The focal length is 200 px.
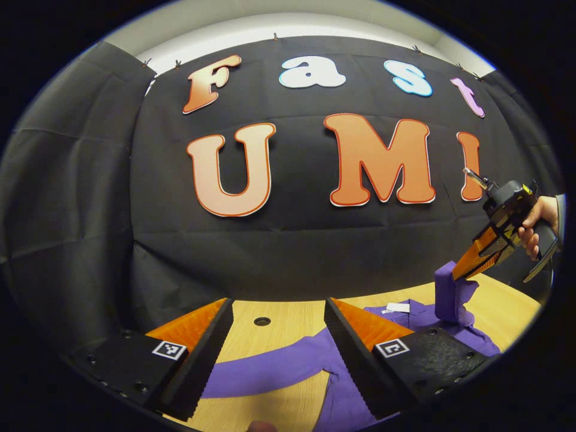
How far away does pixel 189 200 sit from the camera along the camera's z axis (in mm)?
678

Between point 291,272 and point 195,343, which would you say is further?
point 291,272

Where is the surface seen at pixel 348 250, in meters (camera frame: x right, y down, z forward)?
(0.210, 0.133, 0.626)

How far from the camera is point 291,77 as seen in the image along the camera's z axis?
550 mm

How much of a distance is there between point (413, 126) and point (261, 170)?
571 mm

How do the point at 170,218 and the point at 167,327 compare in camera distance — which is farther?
the point at 170,218

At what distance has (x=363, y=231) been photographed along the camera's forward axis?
1.979 ft

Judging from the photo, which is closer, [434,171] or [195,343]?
[195,343]

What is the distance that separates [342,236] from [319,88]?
603mm

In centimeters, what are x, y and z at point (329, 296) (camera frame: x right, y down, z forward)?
(16.8, 35.9, 68.3)

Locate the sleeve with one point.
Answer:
(450,293)

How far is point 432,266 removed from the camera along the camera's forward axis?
2.017 ft

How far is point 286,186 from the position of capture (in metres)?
0.60

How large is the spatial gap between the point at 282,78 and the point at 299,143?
342 millimetres

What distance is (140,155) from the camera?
0.68 meters

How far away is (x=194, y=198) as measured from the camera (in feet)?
2.21

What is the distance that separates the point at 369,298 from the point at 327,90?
889 mm

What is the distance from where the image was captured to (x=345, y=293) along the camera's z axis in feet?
2.21
